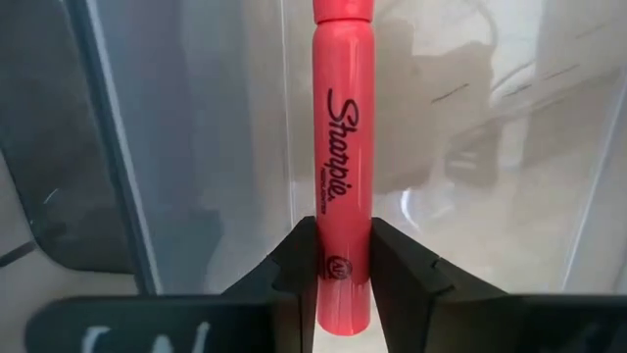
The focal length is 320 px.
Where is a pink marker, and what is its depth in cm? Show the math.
Position in the image: (343, 147)
Opposite edges: (315, 168), (373, 168)
Apparent size = 373 - 315 = 58 px
Physical size ≈ 1.7 cm
Distance from the camera = focal length × physical size / apparent size = 320 × 1.7 / 58 = 9.4 cm
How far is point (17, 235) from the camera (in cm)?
16.5
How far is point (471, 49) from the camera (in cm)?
11.1
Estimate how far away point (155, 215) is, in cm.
15.2
